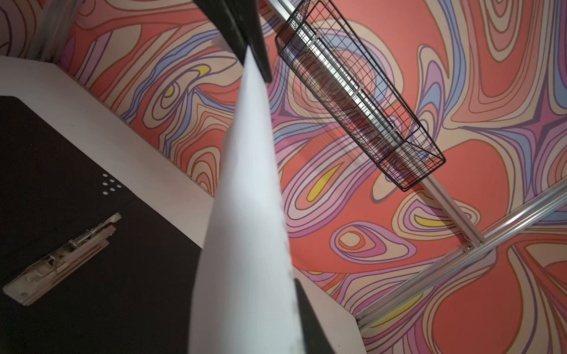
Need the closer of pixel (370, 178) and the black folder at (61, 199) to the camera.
The black folder at (61, 199)

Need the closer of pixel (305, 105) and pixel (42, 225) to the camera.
Pixel (42, 225)

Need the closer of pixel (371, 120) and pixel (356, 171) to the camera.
Pixel (371, 120)

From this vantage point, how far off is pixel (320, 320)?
About 54.4 cm

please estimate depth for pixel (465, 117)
About 51.4 cm

